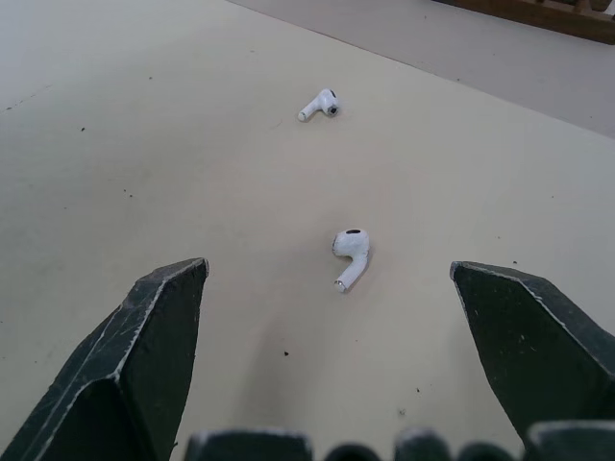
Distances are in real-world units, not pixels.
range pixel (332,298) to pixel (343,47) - 21.9 centimetres.
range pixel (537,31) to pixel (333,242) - 32.8 centimetres.
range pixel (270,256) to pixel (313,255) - 1.8 centimetres.
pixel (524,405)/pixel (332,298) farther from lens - Pixel (332,298).
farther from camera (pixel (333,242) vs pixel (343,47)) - Pixel (343,47).
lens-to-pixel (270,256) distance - 15.5 centimetres.
